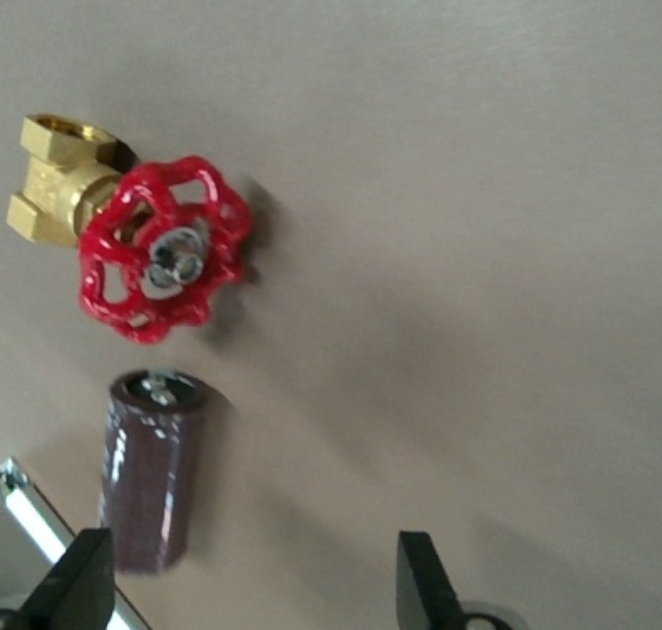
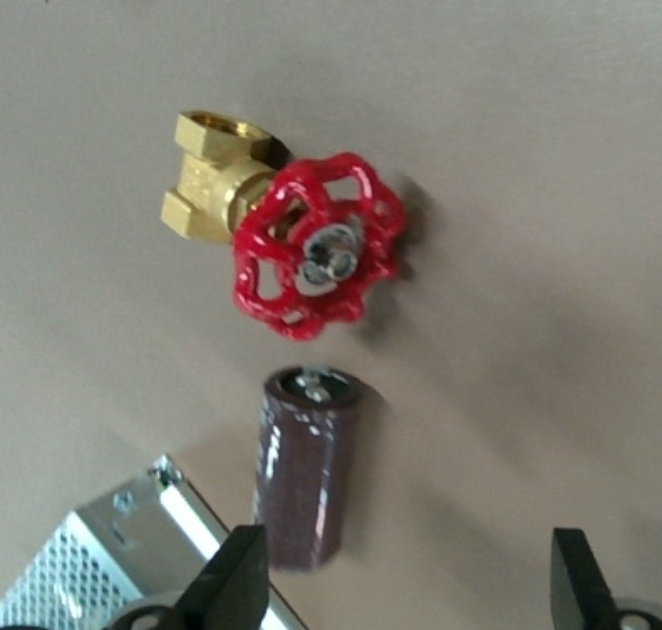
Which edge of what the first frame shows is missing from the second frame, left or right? right
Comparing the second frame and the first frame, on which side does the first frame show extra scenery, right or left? right
